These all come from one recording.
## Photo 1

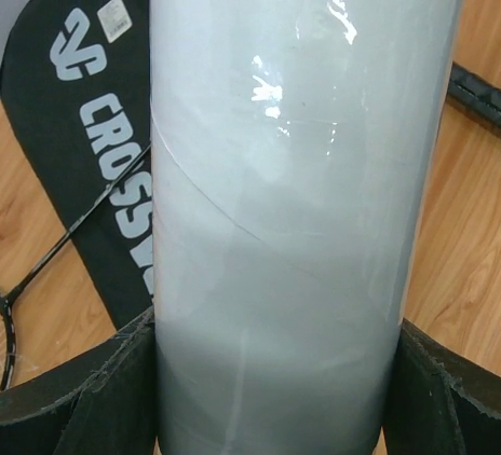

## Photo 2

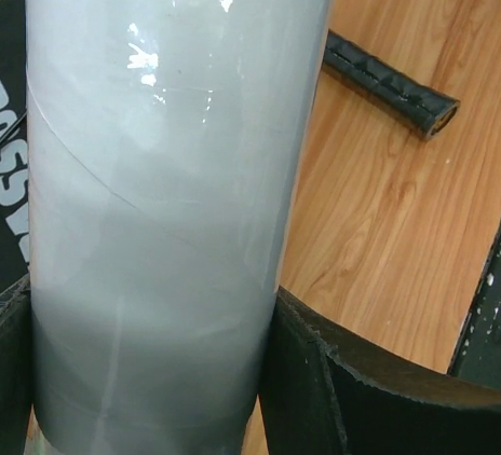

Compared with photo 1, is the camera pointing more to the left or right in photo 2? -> Right.
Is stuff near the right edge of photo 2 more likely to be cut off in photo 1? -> Yes.
